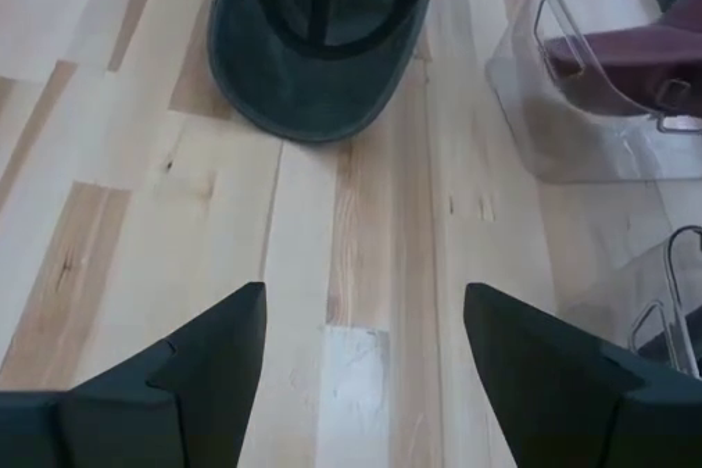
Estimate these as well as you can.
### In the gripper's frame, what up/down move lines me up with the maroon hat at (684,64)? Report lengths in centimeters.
Up 4.9 cm

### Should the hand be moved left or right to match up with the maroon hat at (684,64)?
Right

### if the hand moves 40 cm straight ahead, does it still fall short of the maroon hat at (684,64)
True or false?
False

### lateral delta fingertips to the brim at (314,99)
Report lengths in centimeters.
Left 1.8 cm

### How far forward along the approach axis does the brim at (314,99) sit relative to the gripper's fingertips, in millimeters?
268 mm

